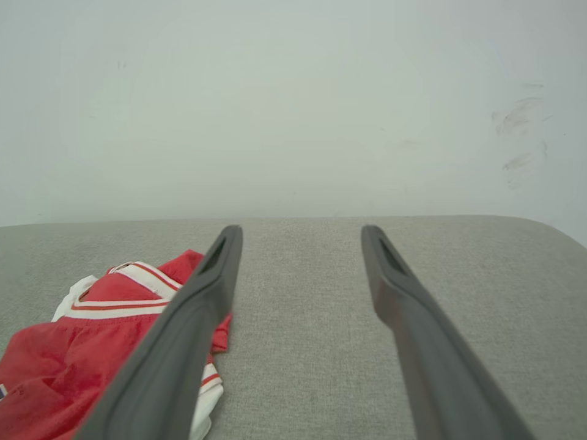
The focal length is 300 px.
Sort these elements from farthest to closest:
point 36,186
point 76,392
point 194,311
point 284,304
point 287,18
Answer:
point 36,186 → point 287,18 → point 284,304 → point 76,392 → point 194,311

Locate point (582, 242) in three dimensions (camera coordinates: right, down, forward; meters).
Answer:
(0.639, 0.051, 0.626)

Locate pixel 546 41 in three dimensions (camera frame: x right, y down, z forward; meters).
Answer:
(0.419, -0.295, 0.462)

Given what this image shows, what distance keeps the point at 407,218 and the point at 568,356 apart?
262 millimetres

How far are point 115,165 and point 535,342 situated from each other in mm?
771

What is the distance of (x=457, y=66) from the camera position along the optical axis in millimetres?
498

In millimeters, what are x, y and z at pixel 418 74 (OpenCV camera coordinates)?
(219, -256, 511)

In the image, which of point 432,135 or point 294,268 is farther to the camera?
point 432,135

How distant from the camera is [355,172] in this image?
61.0 centimetres

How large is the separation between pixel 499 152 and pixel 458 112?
4.67 inches

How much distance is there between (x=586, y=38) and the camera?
1.479ft

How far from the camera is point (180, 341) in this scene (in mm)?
67

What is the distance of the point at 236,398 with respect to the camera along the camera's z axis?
8.88 inches

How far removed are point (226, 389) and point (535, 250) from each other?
39.3 cm

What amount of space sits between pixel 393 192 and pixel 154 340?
0.61 metres

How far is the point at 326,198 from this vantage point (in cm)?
64.5

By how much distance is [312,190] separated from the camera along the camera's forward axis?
2.100 feet

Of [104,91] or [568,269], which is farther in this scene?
[104,91]

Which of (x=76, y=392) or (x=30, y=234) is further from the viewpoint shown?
(x=30, y=234)

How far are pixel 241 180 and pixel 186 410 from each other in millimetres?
602

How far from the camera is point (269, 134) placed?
0.59 meters

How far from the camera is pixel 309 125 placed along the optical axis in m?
0.57

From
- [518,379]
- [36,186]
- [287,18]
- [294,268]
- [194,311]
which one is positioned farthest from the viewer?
[36,186]
